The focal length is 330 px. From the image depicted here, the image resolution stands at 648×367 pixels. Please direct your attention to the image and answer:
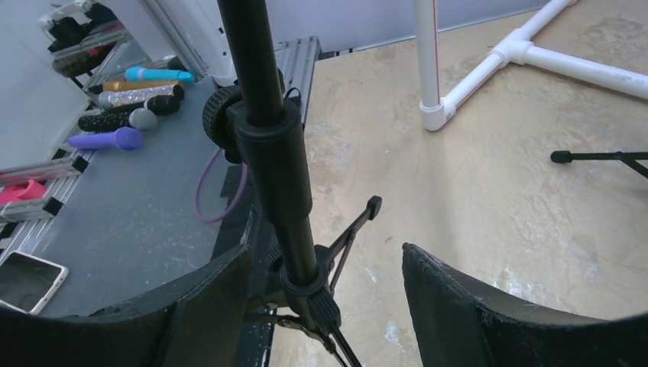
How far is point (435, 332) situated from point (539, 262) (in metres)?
0.325

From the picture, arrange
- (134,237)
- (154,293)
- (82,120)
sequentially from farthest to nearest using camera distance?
1. (82,120)
2. (134,237)
3. (154,293)

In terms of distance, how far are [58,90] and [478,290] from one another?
3.043 metres

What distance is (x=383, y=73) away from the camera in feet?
2.026

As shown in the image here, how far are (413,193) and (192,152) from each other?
1.395 ft

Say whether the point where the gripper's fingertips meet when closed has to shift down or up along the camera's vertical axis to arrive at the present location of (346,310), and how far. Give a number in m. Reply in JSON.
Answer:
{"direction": "down", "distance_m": 0.115}

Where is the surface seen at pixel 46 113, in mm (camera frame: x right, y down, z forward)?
(-1936, -509, 2240)

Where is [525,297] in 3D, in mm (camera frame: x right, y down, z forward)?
(200, 112, 337)

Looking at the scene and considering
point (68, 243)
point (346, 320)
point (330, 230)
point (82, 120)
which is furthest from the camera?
point (82, 120)

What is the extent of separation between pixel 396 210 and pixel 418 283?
335 mm

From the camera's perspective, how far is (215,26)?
405mm

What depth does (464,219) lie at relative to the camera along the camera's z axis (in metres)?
0.406

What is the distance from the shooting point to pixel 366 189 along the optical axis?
0.476 metres

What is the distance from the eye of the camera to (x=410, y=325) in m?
0.355

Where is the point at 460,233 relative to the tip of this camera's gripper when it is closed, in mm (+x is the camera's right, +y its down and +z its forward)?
(158, 28, 248)

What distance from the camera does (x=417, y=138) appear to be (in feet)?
1.651

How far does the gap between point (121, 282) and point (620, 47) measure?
2.722 feet

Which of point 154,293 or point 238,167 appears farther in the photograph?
point 238,167

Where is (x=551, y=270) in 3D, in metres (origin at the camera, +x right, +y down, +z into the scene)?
(0.232, 0.086, 0.344)

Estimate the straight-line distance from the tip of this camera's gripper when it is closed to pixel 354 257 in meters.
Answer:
0.281

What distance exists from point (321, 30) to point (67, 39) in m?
1.198

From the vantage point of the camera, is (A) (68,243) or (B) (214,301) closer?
(B) (214,301)

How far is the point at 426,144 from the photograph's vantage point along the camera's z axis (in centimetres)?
49.0

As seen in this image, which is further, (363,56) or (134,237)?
(363,56)

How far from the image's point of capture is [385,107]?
0.562 meters

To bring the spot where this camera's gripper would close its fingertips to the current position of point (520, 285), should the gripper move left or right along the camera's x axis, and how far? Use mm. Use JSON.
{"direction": "right", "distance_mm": 201}

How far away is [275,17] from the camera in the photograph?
730mm
